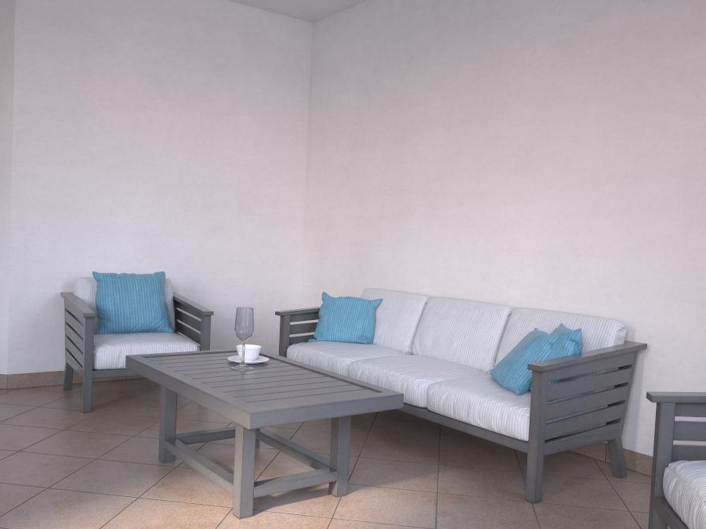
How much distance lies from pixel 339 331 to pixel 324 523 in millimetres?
2008

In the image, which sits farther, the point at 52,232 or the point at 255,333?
the point at 255,333

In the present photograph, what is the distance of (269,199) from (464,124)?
1.90 metres

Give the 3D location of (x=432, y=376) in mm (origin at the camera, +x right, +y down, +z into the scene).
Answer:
(419, 586, 3645)

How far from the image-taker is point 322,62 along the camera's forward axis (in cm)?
573

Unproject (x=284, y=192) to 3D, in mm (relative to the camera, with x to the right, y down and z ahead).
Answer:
(-573, -594, 5765)

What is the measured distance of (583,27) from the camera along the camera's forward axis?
3.76m

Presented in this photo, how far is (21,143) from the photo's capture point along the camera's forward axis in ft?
14.9

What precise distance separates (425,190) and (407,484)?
2205mm

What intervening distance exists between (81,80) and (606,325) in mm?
3719

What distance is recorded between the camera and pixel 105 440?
3.54 meters

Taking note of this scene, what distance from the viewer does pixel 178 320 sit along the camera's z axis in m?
5.26

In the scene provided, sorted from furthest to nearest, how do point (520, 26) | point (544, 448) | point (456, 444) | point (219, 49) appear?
point (219, 49)
point (520, 26)
point (456, 444)
point (544, 448)

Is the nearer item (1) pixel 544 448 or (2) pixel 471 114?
(1) pixel 544 448

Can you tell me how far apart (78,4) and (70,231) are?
154 cm

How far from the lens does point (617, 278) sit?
3.57m

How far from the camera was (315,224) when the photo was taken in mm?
5767

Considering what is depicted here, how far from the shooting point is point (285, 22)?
5688 mm

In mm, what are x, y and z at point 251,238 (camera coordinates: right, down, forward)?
(-817, -212, 5605)

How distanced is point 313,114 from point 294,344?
85.9 inches

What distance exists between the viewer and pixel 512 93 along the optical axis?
4.14 metres

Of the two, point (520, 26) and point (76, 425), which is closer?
point (76, 425)

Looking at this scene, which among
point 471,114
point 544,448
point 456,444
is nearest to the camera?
point 544,448
